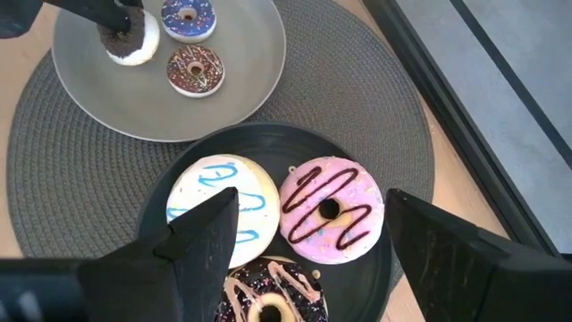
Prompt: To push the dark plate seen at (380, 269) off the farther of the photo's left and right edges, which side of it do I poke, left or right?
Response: right

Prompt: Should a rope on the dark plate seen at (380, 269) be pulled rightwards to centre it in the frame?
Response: no

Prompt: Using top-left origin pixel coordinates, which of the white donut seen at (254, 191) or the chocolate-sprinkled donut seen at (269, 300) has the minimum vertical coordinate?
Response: the white donut

